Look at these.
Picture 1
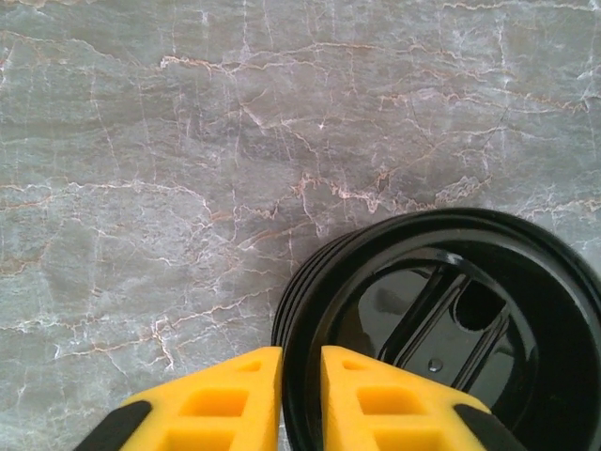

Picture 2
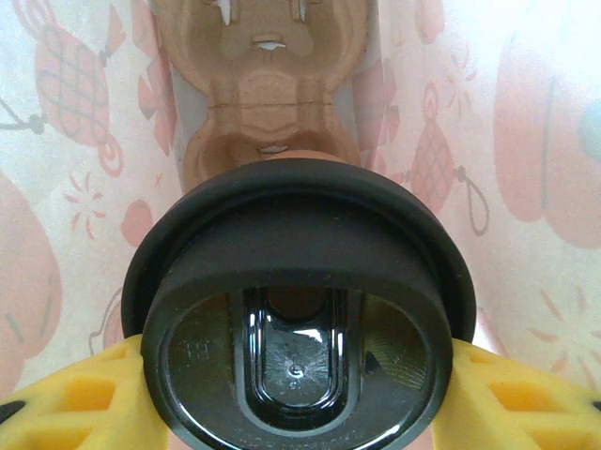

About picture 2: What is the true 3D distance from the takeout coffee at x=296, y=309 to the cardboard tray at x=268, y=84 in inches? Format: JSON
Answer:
{"result_in": 6.2}
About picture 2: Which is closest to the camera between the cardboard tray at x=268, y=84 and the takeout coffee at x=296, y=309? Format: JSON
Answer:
{"result": "takeout coffee"}
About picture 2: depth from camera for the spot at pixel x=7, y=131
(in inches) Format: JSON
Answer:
{"result_in": 3.7}
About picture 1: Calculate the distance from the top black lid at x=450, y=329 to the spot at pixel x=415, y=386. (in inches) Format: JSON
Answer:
{"result_in": 2.1}
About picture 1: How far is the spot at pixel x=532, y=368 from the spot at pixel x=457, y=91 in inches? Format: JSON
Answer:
{"result_in": 4.6}
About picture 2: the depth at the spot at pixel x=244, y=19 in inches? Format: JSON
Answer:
{"result_in": 8.2}
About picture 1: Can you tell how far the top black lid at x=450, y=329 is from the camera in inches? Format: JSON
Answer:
{"result_in": 4.6}
